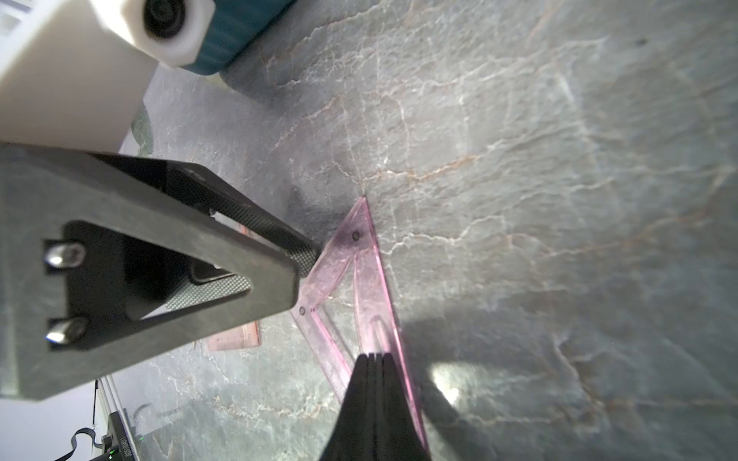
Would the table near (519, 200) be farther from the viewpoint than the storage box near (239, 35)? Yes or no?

no

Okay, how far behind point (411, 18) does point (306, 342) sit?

roughly 1.2in

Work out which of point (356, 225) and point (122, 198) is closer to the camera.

point (122, 198)

